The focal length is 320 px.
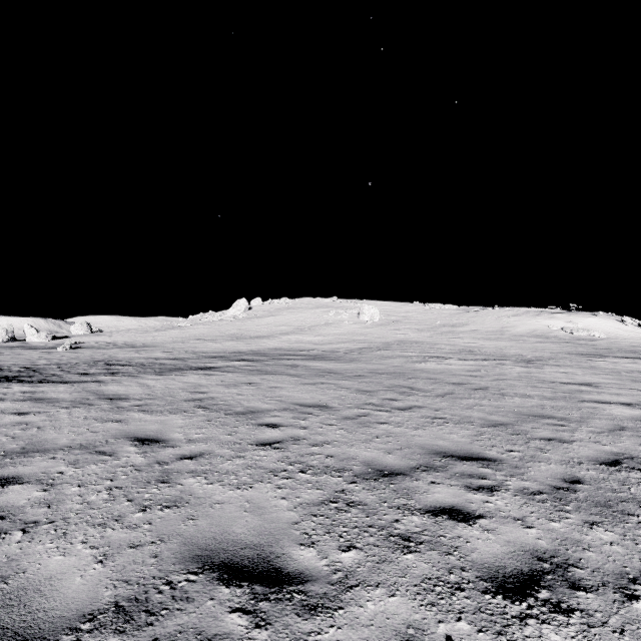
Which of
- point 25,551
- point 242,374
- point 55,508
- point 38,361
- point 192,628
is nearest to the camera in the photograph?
point 192,628

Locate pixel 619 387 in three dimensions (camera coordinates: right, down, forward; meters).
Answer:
(11.27, 2.51, 12.08)

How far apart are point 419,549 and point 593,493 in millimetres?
2954

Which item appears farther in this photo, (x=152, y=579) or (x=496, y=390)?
(x=496, y=390)

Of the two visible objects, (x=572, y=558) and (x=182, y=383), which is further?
(x=182, y=383)

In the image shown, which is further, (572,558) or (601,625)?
(572,558)

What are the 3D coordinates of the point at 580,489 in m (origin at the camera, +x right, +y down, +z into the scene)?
(3.59, 2.33, 4.42)

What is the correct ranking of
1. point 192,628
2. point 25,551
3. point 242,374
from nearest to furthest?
point 192,628 → point 25,551 → point 242,374

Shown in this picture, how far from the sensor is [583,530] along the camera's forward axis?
11.5 feet

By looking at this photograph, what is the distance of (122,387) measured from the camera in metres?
10.7

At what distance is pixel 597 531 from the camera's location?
3.49m

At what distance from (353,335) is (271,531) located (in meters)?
31.3

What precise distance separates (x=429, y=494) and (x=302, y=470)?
180cm

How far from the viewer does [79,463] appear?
489 cm

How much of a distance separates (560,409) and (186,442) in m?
9.56

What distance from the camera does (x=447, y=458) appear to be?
5391 millimetres

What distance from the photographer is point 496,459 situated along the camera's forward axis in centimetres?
539

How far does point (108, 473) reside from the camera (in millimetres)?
4582

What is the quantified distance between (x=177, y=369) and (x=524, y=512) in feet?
47.7

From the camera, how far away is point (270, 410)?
8133 mm

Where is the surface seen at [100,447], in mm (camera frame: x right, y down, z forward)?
(-3791, 2185, 5527)

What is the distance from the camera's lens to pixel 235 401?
29.6 feet

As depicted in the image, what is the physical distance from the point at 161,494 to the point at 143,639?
2.03m
